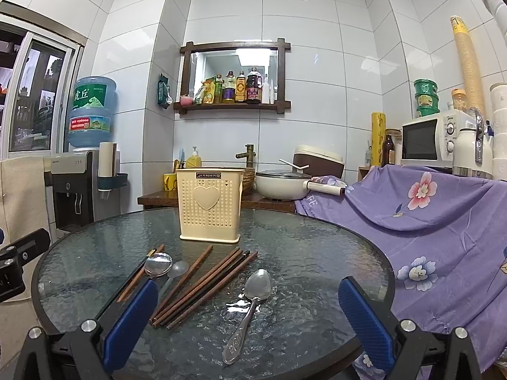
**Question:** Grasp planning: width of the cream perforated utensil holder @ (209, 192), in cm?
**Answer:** Approximately 13.6 cm

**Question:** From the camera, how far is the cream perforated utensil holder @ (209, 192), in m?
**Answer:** Approximately 0.459 m

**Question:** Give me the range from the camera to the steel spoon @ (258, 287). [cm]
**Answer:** Approximately 28.3 cm

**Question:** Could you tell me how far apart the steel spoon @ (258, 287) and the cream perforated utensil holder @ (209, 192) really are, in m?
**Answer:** Approximately 0.243 m

